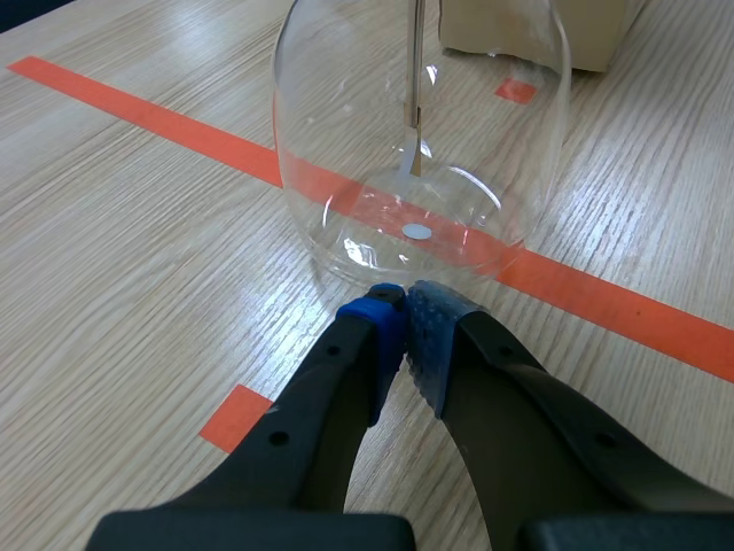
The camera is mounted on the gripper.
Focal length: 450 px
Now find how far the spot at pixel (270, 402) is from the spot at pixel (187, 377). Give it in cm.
about 3.2 cm
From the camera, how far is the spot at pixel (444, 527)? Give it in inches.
about 4.7 in
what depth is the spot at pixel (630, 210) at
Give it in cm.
about 18.4 cm
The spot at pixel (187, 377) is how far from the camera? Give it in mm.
about 154 mm
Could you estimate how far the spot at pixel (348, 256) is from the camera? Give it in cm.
about 17.5 cm
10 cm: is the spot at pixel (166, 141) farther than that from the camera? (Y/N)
Y
